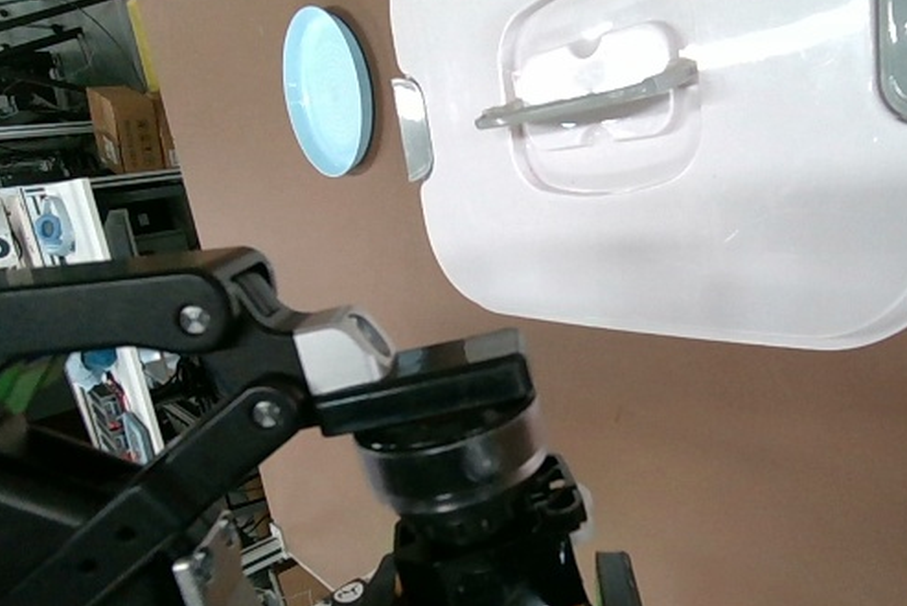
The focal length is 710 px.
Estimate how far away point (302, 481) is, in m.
1.282
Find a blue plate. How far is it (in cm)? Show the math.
Pixel: (324, 69)
Opposite edges: (328, 11), (328, 175)
Apparent size = 175 - 11 = 164 px
Physical size: about 18.3 cm
Distance from the camera = focal length * physical size / apparent size = 710 * 18.3 / 164 = 79.2 cm
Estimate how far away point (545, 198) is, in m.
0.381
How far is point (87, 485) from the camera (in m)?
0.131
